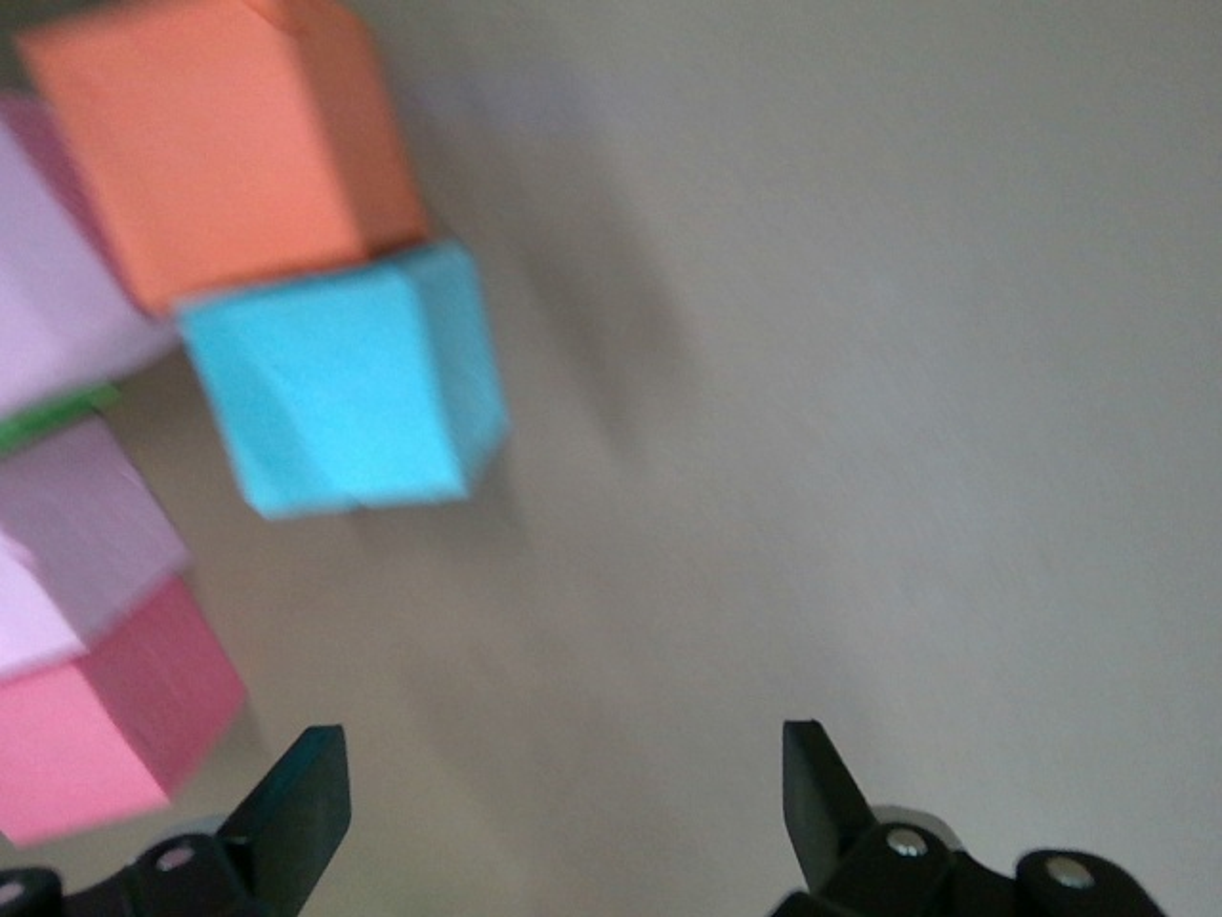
The light blue block at (350, 381) — how wide is it in reality in centimetres? Digits only. -> 8.1
Calculate the distance from the orange block at (235, 142) to the pale pink block at (73, 333). Give it in centimetres. Digits only. -> 6.7
